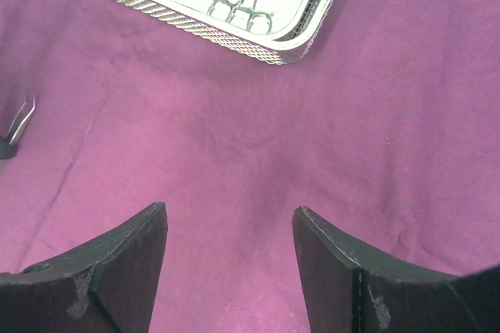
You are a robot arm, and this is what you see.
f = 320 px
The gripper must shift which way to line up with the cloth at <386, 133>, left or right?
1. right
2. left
1
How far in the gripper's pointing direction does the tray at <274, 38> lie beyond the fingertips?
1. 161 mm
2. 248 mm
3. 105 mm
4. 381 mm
1
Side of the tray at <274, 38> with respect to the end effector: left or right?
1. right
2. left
1
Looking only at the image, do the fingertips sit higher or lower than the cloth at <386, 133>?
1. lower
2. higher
1
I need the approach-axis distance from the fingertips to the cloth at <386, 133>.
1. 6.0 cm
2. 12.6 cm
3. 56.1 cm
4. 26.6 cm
2
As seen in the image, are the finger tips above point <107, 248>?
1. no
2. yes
2
